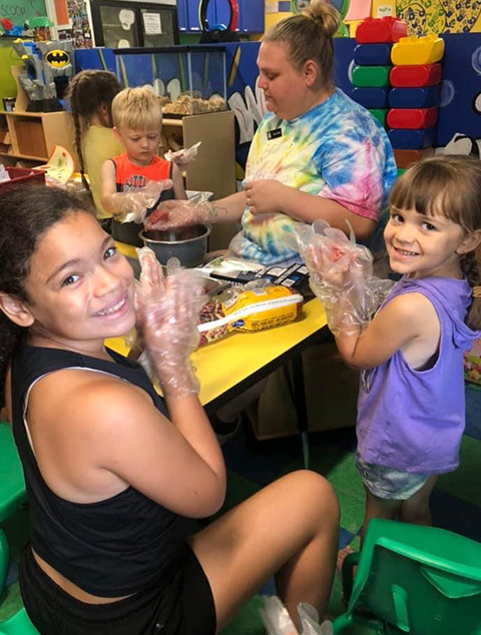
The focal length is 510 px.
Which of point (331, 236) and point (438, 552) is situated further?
point (331, 236)

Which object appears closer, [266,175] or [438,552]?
[438,552]

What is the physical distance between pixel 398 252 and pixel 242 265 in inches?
23.4

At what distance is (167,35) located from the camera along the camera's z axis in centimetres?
408

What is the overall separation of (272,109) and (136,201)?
0.54 m

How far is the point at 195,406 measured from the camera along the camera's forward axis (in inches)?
36.6

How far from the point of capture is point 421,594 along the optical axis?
2.63 feet

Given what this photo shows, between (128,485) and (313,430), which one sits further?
(313,430)

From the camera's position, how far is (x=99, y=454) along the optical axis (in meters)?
0.69

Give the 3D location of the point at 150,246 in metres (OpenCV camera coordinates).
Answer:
(-0.27, -0.22, 1.56)

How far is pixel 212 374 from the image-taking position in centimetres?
112

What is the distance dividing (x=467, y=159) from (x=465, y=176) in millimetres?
72

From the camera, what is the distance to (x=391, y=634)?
988 mm

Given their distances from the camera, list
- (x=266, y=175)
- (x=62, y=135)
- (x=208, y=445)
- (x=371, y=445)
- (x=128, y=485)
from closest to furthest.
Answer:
1. (x=128, y=485)
2. (x=208, y=445)
3. (x=371, y=445)
4. (x=266, y=175)
5. (x=62, y=135)

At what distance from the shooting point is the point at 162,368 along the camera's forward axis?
3.13 feet

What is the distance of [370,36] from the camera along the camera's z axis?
97.7 inches

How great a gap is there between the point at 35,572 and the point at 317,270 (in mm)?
830

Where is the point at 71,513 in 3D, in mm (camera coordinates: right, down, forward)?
(-249, 289, 756)

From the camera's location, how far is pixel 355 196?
1486 mm

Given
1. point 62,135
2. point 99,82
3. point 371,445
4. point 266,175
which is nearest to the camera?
point 371,445

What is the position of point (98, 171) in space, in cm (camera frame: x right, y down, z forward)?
(-69, -71, 251)

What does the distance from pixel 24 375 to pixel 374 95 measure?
7.67 feet

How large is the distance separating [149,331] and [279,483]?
15.9 inches
